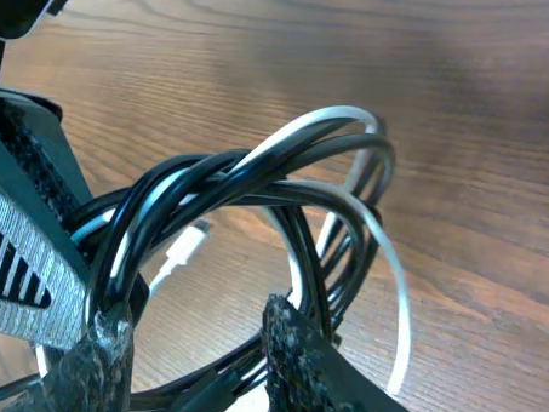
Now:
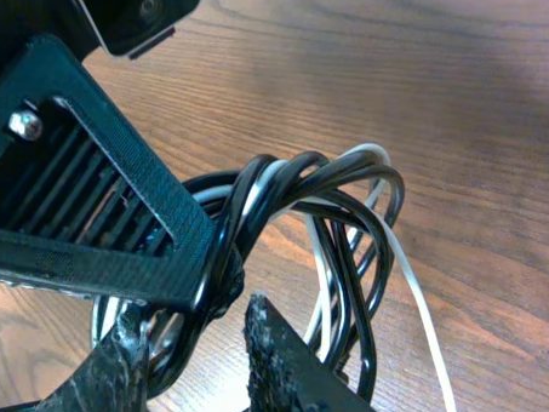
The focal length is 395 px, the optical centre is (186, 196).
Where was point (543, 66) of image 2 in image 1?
[493, 45]
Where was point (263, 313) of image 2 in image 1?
on the gripper
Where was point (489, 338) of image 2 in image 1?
[450, 305]
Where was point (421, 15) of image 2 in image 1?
[381, 2]
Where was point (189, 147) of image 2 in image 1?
[169, 141]
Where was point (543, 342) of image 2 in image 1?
[498, 304]
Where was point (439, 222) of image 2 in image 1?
[403, 198]
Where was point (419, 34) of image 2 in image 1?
[380, 21]
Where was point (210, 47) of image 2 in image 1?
[185, 43]
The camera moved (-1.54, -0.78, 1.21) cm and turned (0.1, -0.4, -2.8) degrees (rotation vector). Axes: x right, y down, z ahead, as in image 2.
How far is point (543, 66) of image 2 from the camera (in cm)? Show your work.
Same point in image 1: (493, 45)
Lens distortion: small
Without the rotation = (493, 45) rotated by (-0.1, 0.4, 2.8) degrees = (504, 60)
Disparity in x = 504 − 543 = -39 px
Pixels from centre = 504 − 186 = 318 px
Depth = (focal length × move right − pixels from centre × move ahead) ÷ disparity = (395 × (-1.54) − 318 × 1.21) ÷ (-39) = (-608.3 − 384.78) ÷ (-39) = -993.08 ÷ (-39) = 25.5 cm
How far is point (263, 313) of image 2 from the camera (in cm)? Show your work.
Same point in image 1: it moves with the camera, so can't triangulate
Depth by eye ≈ 8.6 cm
